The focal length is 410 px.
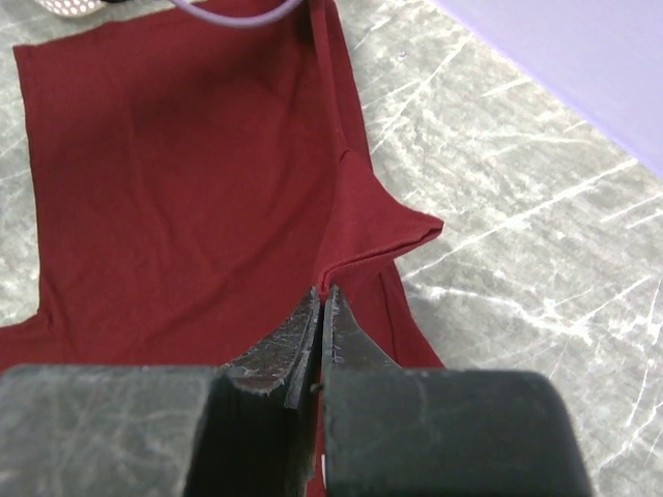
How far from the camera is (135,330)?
0.389 metres

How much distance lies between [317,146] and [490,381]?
17.11 inches

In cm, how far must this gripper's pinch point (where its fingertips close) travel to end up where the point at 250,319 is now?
25.8

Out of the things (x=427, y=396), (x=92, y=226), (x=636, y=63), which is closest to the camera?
(x=427, y=396)

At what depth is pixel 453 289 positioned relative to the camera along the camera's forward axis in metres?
0.400

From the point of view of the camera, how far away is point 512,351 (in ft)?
1.246

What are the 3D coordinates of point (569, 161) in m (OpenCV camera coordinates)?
(0.252, -0.094, 0.444)

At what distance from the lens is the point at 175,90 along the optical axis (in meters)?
0.485

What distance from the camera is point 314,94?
47.1 centimetres

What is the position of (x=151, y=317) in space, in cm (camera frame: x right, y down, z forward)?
(-18.2, 6.9, 39.2)

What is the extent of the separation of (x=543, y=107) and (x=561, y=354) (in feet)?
0.914

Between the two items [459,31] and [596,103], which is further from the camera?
[459,31]

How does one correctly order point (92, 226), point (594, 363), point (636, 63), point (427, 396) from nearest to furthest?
point (427, 396) < point (594, 363) < point (92, 226) < point (636, 63)

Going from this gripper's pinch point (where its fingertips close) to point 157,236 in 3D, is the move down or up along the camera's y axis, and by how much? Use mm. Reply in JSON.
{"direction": "up", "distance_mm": 29}

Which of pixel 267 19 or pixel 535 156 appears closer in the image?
pixel 535 156

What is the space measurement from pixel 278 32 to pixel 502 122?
0.967 ft

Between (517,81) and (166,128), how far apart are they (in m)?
0.416

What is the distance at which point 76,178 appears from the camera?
0.448 meters

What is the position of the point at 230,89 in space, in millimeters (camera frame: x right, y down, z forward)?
(-130, -187, 483)

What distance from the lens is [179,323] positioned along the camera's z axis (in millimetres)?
389

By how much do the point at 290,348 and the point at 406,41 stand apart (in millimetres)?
507

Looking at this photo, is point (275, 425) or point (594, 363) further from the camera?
point (594, 363)

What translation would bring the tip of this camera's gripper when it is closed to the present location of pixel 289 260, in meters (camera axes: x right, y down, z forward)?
(-0.044, -0.004, 0.256)

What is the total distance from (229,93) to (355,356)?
0.466 metres

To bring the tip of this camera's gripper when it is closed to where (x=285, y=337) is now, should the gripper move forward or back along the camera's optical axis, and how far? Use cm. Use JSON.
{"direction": "back", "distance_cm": 5.2}

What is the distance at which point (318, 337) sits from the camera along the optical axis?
0.103m

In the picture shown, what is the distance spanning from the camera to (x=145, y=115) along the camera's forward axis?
474 mm
